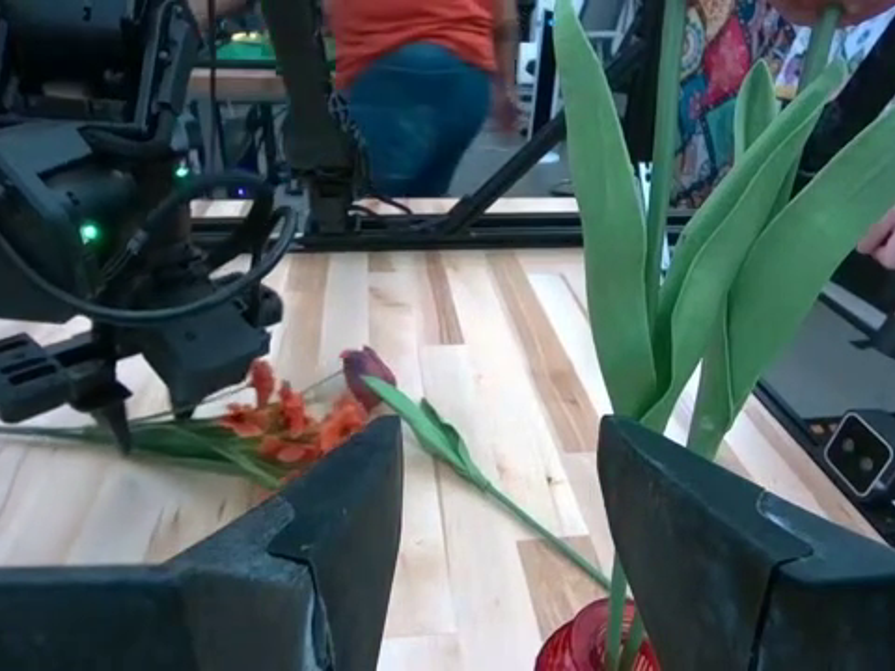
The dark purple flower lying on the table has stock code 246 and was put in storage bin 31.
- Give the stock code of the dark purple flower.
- 246
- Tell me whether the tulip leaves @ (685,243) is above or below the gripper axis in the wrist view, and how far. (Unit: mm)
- 29 millimetres up
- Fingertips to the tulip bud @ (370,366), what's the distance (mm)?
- Around 356 millimetres
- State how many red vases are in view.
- one red vase
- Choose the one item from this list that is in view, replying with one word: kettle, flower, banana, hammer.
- flower
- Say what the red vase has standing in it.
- green flower stems
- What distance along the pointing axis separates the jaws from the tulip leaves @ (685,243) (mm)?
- Around 42 millimetres
